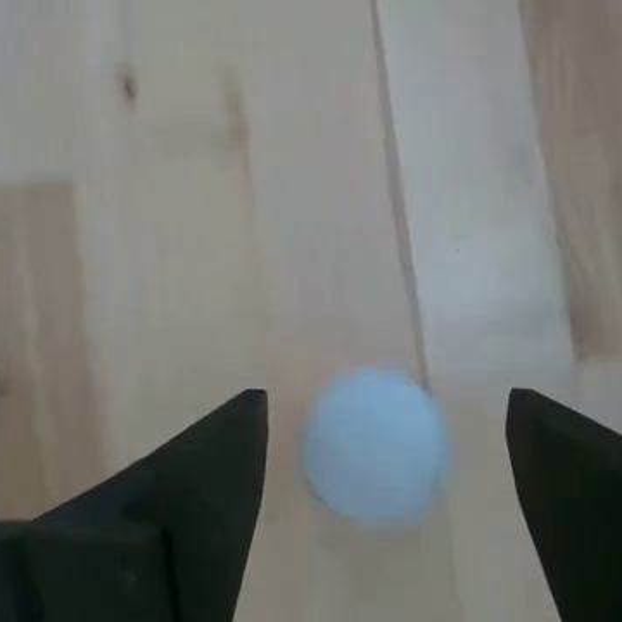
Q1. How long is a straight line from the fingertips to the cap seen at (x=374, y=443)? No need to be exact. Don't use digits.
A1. one centimetre

